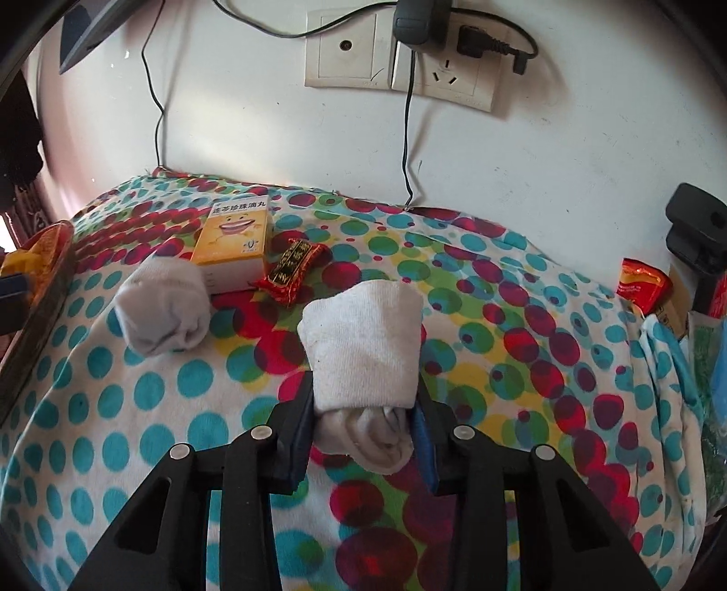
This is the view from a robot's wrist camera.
<question>What's the depth to the spot at pixel x=280, y=512 (millimeters)? Roughly is fine.</question>
<answer>93</answer>
<question>What's the camera's distance to the spot at pixel x=161, y=249 (millimeters)? Roughly is fine.</question>
<answer>189</answer>
<question>I need to know: is the spot at pixel x=455, y=143 over 86 millimetres from the camera? (Y/N)</question>
<answer>Y</answer>
<question>Let me know the depth of the spot at pixel x=398, y=292. Measure in millimeters. Roughly is fine.</question>
<answer>103</answer>
<question>More than 500 millimetres between the camera and the spot at pixel x=433, y=101? (Y/N)</question>
<answer>N</answer>
<question>Next, the distance between the spot at pixel x=455, y=143 and the spot at pixel x=398, y=292. Measure in millimeters. Roughly is fine.</question>
<answer>182</answer>
